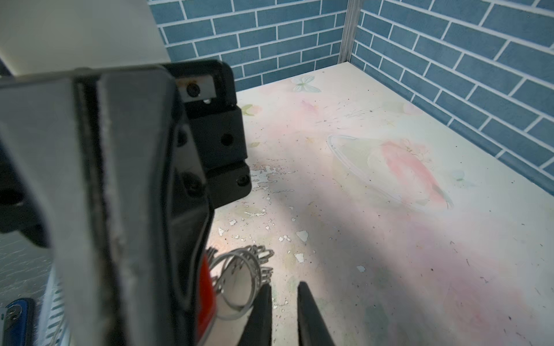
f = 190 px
The surface at (468, 292) to the surface at (459, 234), how far?
Answer: roughly 9cm
What distance is the surface at (468, 292) from the camera at?
Answer: roughly 28cm
In this picture, how far from the camera is the surface at (220, 103)?
Answer: roughly 9cm
In this picture, how far from the camera is the surface at (459, 234)?
Answer: roughly 33cm
